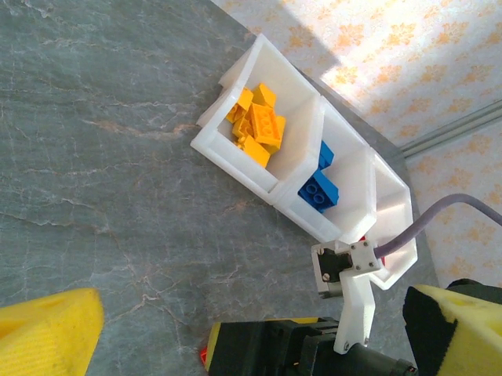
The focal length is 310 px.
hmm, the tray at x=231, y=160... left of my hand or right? It's left for the tray at x=231, y=160.
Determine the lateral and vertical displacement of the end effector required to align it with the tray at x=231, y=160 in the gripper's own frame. Move 0.8in left and 1.8in down.
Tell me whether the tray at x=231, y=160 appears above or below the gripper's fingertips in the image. In the image, the tray at x=231, y=160 is above the gripper's fingertips.
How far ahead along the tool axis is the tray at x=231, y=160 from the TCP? 9.6in forward.
